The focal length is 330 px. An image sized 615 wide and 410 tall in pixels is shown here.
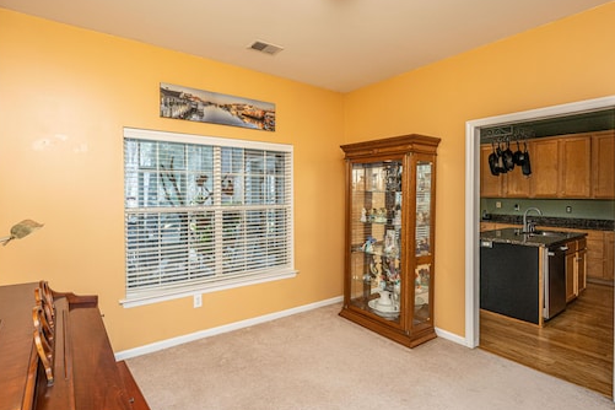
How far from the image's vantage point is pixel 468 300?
3.30 m

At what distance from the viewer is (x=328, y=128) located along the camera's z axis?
4.36m

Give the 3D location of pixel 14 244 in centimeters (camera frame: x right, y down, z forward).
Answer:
(-223, 30, 234)

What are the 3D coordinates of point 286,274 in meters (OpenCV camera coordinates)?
(-0.26, 0.82, 3.93)

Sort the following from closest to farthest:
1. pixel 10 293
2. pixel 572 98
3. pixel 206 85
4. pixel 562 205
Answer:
1. pixel 10 293
2. pixel 572 98
3. pixel 206 85
4. pixel 562 205

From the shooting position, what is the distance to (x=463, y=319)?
11.0ft

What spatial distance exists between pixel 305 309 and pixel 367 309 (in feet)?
2.57

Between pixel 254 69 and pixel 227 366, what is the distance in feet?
9.71

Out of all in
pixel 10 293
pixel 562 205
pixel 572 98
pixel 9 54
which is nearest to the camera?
pixel 10 293

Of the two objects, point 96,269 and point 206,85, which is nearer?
point 96,269

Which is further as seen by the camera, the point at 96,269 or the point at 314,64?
the point at 314,64

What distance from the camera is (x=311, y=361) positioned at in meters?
2.92

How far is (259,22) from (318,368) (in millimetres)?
2871

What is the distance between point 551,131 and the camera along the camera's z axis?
6.12m

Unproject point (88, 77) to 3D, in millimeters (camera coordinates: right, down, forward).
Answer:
(-1834, -1065, 2597)

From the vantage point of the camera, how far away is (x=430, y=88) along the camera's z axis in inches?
140

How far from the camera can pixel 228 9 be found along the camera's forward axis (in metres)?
2.38

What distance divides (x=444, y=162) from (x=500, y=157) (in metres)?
2.47

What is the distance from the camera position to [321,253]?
4323 millimetres

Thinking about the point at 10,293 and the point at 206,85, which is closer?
the point at 10,293

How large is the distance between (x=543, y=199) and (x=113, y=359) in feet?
23.3

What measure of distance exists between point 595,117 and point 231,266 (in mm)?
5864

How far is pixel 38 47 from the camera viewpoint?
2366 millimetres
